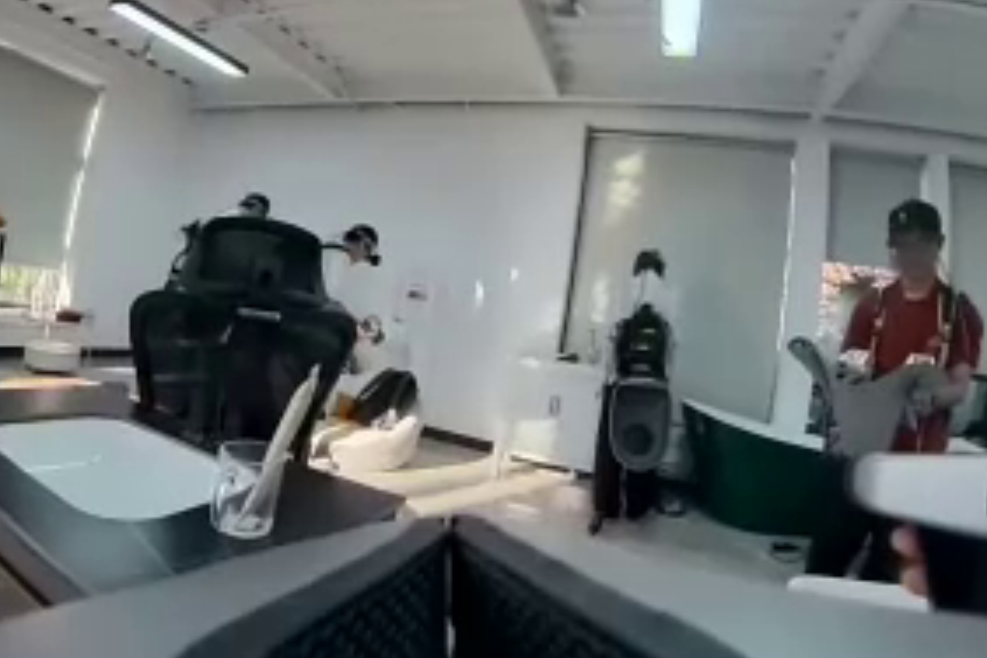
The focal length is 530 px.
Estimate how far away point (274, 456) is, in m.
0.578
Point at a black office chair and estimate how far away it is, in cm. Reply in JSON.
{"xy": [246, 337], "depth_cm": 113.2}
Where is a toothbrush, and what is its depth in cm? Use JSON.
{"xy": [292, 411], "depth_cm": 59.0}
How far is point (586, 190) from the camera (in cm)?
391.3
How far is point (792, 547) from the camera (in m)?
2.380
